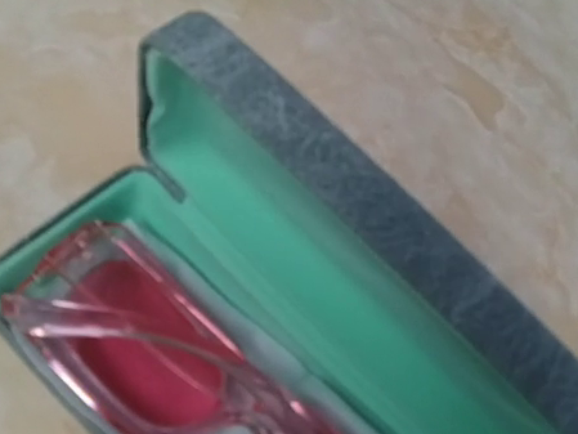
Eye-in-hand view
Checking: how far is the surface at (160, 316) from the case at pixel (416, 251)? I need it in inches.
3.2
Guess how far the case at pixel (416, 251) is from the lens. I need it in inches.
5.3
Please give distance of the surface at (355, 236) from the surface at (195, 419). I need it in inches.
3.1
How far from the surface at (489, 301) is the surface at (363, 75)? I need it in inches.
6.5
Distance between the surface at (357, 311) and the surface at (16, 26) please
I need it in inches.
6.4
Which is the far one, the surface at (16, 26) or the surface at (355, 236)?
surface at (16, 26)
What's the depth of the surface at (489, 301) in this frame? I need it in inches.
5.3
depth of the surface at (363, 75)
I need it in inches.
10.9
